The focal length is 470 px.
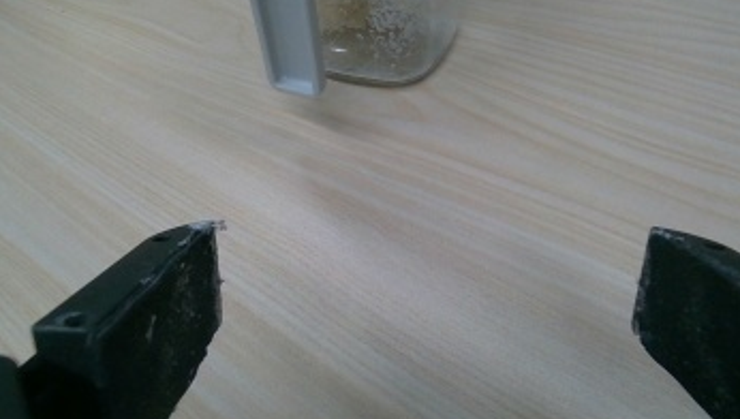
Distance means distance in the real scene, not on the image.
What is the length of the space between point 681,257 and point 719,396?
0.021 meters

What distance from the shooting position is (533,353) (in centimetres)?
13.1

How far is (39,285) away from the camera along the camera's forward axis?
157 millimetres

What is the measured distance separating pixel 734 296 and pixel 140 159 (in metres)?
0.195

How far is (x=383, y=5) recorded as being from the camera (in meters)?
0.176

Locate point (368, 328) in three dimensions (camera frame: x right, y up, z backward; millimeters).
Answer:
(0, -36, -140)

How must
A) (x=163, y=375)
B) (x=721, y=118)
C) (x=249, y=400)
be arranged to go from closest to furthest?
(x=163, y=375), (x=249, y=400), (x=721, y=118)

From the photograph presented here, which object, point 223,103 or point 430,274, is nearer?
point 430,274

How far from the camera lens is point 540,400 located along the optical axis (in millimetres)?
123

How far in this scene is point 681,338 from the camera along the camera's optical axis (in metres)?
0.076

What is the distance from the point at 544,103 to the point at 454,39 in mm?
60

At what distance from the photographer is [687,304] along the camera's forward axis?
0.243ft

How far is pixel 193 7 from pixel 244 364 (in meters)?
0.213

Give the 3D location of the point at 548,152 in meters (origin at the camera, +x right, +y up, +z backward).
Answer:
(0.068, 0.022, -0.176)

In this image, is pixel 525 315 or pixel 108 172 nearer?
pixel 525 315

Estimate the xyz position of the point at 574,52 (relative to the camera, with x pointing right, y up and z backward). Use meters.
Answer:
(0.095, 0.073, -0.213)

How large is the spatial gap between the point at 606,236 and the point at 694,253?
8.3 cm

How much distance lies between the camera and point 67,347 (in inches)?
2.29

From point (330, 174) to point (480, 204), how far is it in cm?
5.7

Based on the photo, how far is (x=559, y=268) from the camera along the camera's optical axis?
0.480 ft

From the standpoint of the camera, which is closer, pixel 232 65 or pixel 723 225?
pixel 723 225

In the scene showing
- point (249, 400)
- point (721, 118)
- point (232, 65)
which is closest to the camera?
point (249, 400)

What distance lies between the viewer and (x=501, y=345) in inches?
5.24
